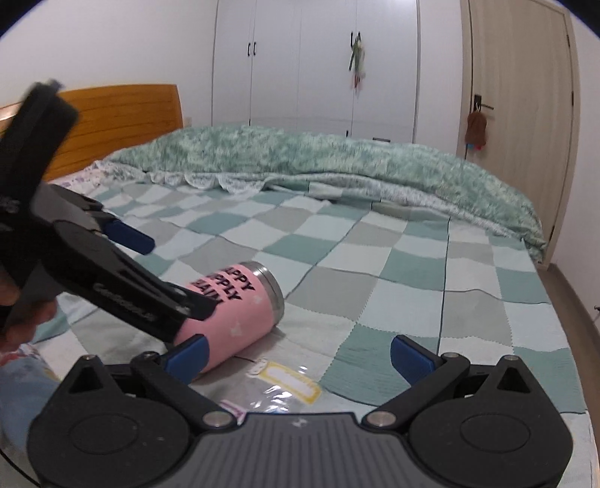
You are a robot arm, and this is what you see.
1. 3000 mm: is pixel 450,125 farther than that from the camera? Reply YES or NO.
NO
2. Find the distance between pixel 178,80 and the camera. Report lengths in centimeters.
roughly 167.2 cm
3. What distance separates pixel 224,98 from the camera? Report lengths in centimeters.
roughly 202.0 cm
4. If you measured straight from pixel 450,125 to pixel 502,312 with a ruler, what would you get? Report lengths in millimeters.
roughly 1663 mm
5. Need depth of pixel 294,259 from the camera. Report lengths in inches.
roughly 17.7 in
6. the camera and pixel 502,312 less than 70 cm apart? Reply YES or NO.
YES
